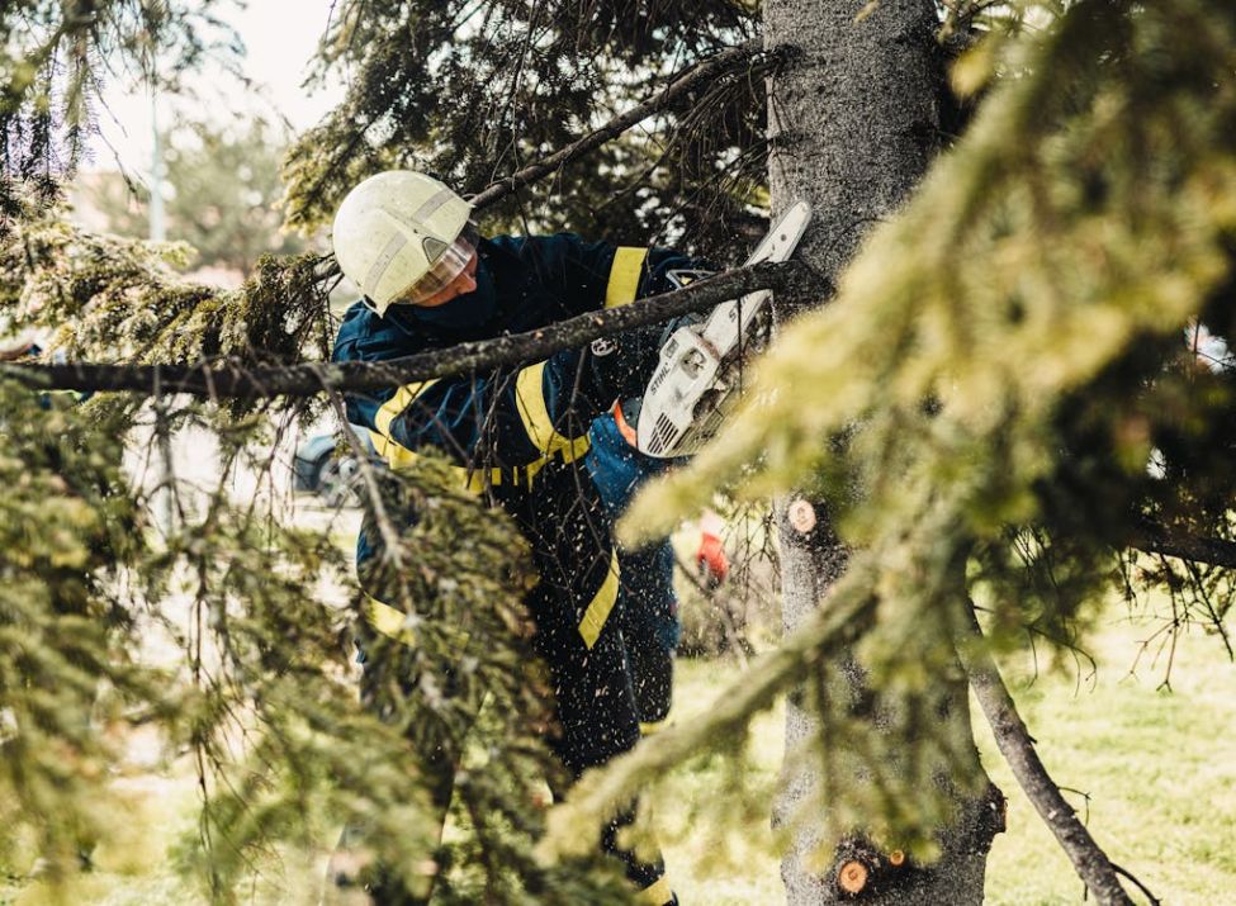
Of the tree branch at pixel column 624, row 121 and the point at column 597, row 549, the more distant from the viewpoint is the point at column 597, row 549.
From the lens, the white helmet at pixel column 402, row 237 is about 8.7 feet away.
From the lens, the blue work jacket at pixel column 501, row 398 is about 8.5 feet away.
